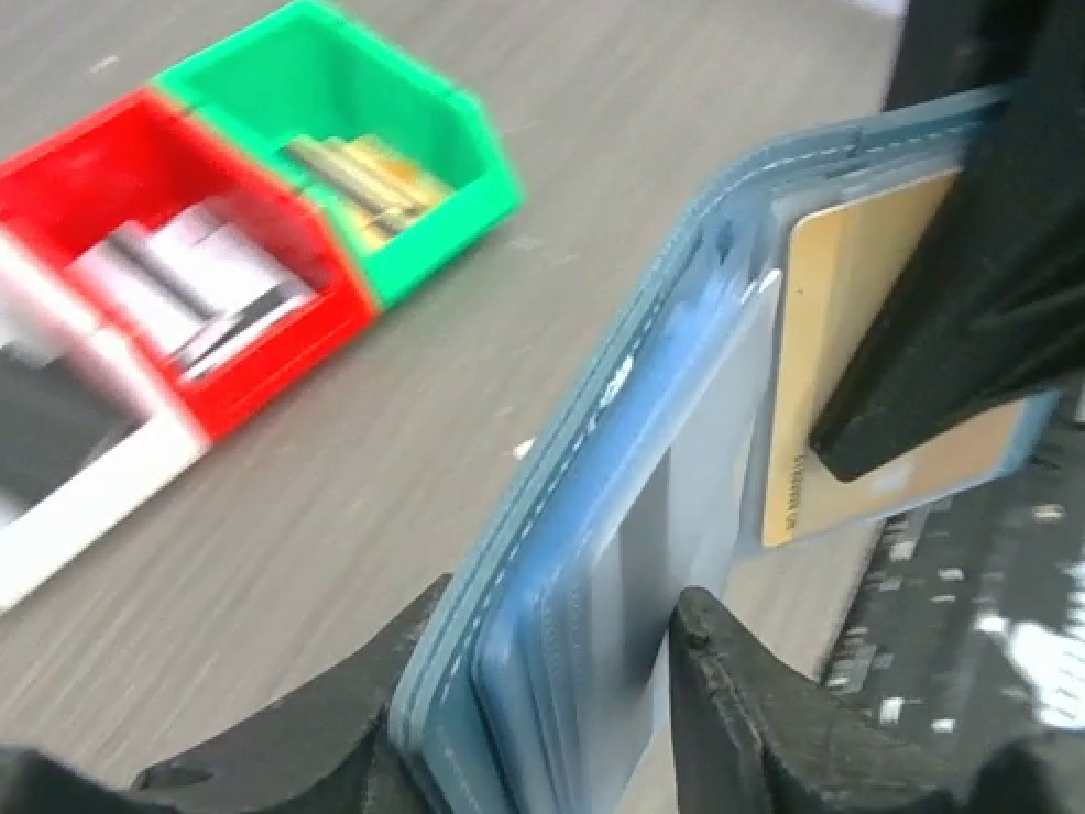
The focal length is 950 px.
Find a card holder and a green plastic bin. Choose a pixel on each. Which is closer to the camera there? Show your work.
Card holder: pixel (450, 731), depth ≈ 9.6 cm
Green plastic bin: pixel (300, 80), depth ≈ 60.0 cm
Compare the depths: 9.6 < 60.0
Answer: card holder
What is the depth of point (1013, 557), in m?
0.522
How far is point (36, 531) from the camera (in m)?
0.434
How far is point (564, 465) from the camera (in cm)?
10.7
